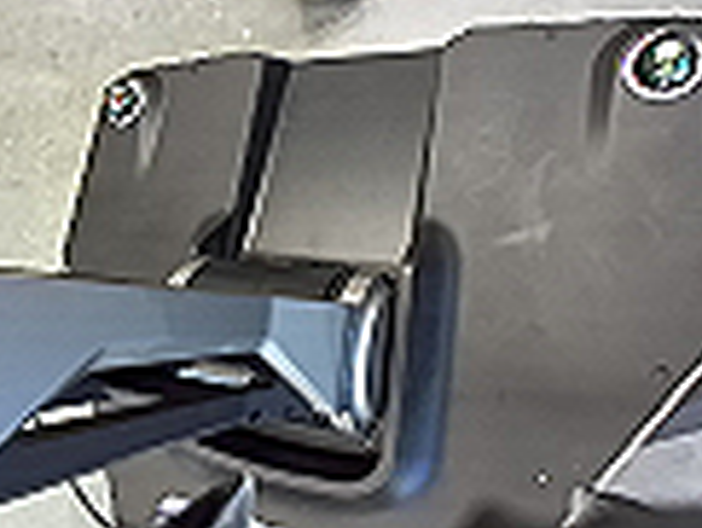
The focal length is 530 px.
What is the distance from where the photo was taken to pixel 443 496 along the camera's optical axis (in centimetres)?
38.2

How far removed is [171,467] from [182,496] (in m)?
0.03

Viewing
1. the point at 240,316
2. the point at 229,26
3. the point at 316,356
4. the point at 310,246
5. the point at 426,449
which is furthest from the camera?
the point at 229,26

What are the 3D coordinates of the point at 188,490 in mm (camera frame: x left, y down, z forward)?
(149, 207, 477)

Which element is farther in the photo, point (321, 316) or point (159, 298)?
point (321, 316)

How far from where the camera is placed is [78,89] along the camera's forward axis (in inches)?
40.00

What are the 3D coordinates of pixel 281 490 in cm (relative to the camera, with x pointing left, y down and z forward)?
(5.5, 18.0, 41.6)

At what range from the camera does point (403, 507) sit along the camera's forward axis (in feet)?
1.26

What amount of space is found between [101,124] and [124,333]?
0.51 metres

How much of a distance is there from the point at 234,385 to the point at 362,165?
0.29 metres

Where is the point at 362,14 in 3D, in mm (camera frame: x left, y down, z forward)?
(-17, -384, 801)

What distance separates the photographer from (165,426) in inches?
9.09

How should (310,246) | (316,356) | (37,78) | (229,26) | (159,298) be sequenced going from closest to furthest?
(159,298), (316,356), (310,246), (229,26), (37,78)

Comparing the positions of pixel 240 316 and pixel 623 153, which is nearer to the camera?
pixel 240 316

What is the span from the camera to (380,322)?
1.217ft

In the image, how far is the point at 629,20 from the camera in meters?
0.42

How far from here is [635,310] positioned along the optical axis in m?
0.38

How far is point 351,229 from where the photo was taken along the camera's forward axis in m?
0.50

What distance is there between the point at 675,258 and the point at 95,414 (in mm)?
379

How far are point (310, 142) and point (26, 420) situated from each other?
43.7cm

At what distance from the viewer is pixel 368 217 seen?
50.0 cm

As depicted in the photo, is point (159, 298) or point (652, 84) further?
point (652, 84)

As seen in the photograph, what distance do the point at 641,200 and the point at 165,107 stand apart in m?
0.49
